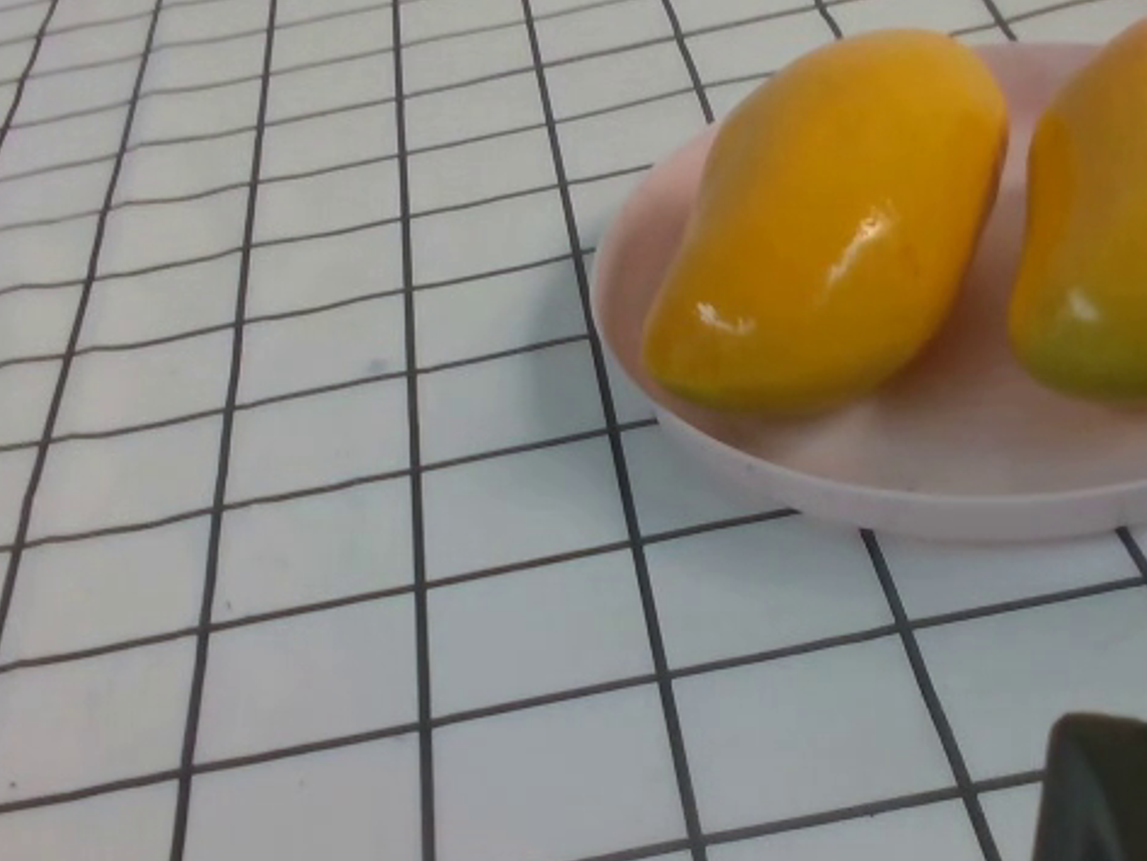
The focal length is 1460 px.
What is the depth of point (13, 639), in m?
0.327
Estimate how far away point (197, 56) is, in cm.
53.6
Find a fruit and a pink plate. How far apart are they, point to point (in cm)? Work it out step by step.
Fruit: at (849, 180), depth: about 30.3 cm
Pink plate: at (961, 452), depth: about 31.6 cm
Gap in the image plane: about 6.2 cm
Depth gap = 31.6 - 30.3 = 1.3 cm
Distance = sqrt(gap in the image plane^2 + depth gap^2) = sqrt(6.2^2 + 1.3^2) = 6.3 cm
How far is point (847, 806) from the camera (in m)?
0.257
